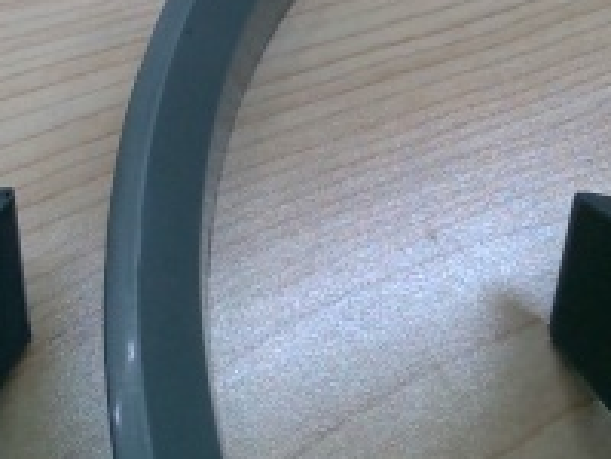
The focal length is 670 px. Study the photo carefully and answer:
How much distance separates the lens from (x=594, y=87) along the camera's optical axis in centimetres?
13.1

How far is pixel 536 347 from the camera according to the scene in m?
0.107

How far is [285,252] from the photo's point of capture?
0.110 m

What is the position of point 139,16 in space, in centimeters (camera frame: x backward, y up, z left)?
(-12.8, 4.2, 3.3)

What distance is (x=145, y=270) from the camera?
0.075m

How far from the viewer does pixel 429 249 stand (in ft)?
0.369

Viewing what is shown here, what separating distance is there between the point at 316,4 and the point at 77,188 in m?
0.061

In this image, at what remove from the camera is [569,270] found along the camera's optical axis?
0.311 feet

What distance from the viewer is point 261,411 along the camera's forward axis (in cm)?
9.8

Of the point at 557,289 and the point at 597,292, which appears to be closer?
the point at 597,292

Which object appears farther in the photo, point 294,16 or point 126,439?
point 294,16

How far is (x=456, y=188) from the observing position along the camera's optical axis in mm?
118

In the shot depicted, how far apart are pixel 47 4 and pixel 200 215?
0.240ft

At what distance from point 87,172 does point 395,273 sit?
0.055 metres

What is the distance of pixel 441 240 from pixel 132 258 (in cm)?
5.7

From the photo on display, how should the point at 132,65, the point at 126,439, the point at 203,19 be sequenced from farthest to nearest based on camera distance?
the point at 132,65, the point at 203,19, the point at 126,439

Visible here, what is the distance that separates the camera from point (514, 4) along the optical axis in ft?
0.454

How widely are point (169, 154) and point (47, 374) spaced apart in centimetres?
4.1

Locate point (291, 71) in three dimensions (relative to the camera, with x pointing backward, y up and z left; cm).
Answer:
(-12.5, 3.0, 0.3)

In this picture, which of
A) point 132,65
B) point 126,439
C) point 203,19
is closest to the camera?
point 126,439

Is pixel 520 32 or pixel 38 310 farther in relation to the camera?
pixel 520 32

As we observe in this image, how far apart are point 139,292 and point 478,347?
0.186ft

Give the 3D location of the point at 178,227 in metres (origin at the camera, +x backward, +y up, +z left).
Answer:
(-0.080, 0.000, 0.016)
